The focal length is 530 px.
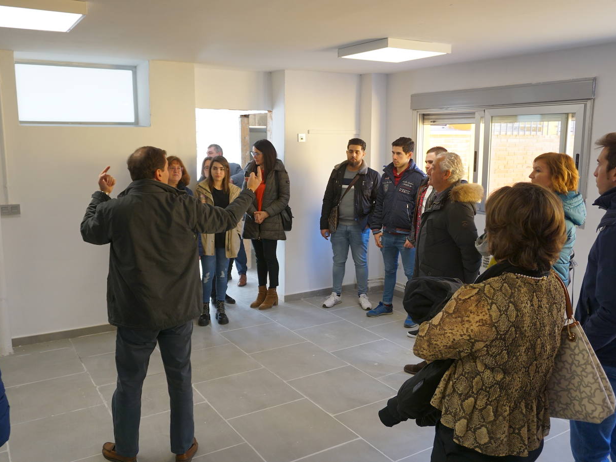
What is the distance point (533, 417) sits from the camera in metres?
1.53

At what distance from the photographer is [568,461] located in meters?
2.75

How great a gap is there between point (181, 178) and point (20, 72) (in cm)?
157

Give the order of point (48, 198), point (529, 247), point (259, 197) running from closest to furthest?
point (529, 247), point (48, 198), point (259, 197)

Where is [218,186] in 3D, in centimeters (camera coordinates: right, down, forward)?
(-81, -40, 476)

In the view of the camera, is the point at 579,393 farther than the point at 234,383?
No

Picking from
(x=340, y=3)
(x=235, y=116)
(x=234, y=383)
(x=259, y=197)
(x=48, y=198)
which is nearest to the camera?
(x=340, y=3)

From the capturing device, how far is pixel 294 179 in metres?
5.44

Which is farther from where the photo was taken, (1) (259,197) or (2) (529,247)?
(1) (259,197)

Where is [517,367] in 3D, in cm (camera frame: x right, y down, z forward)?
(57, 37, 147)

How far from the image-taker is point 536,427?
1.55 metres

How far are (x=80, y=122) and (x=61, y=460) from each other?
2.98m

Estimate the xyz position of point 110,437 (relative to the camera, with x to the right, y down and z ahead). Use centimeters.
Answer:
(-110, 115, 293)

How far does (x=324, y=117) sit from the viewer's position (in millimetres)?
5541

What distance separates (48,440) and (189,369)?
39.3 inches

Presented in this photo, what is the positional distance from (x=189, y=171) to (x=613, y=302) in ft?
12.5

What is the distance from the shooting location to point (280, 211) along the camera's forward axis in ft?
16.6

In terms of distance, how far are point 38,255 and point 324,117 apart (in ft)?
9.88

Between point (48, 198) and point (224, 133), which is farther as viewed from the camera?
point (224, 133)

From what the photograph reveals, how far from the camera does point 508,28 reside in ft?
11.0

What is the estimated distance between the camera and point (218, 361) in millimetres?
3985

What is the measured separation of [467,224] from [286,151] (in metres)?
2.63

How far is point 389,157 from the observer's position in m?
5.80
